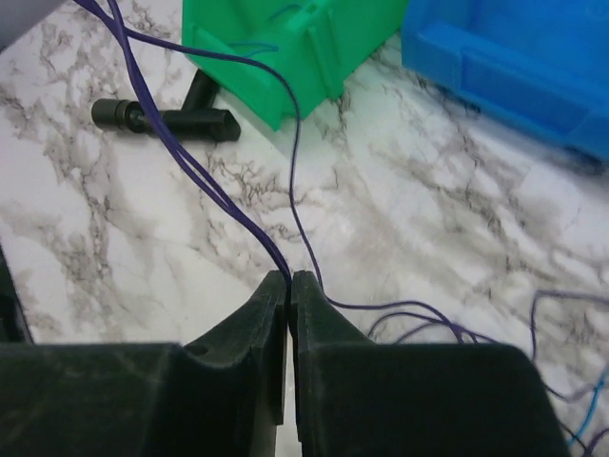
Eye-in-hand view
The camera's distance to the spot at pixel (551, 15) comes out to ten inches.
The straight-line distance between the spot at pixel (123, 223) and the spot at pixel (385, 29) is ten inches.
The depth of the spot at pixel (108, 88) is fourteen inches.
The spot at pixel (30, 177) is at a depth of thirteen inches.
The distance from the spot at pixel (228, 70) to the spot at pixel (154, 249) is six inches.
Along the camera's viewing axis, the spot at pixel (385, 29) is eleven inches out.
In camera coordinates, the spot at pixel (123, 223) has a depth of twelve inches.
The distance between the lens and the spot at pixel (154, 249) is eleven inches.
